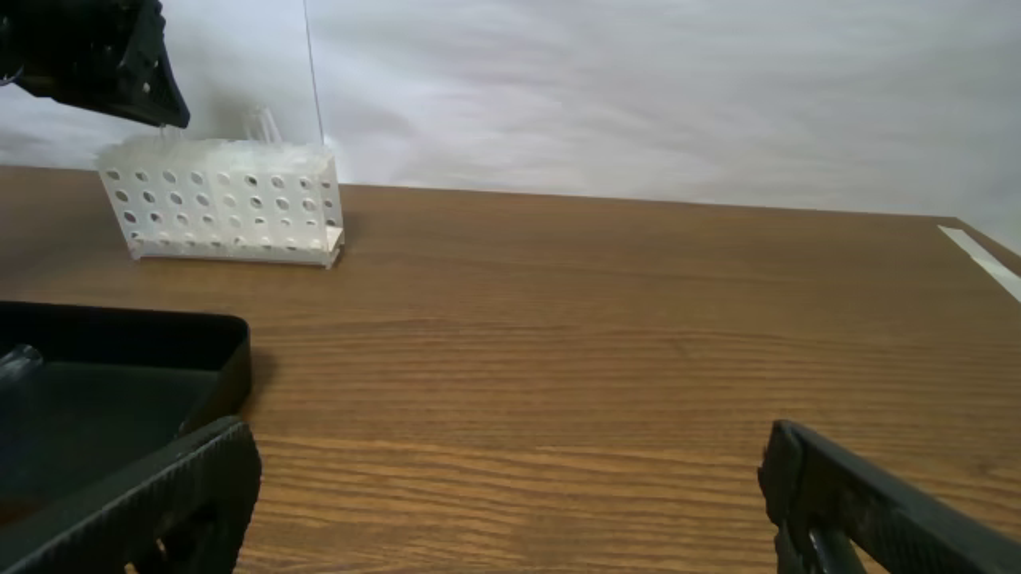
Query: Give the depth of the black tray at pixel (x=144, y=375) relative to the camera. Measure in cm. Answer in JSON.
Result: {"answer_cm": 33.8}
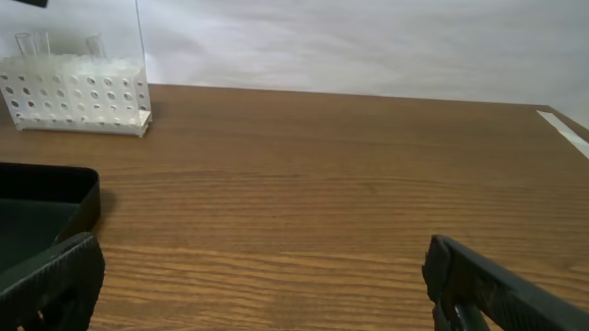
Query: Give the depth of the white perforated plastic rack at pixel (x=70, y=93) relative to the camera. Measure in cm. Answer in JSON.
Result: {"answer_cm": 43.4}
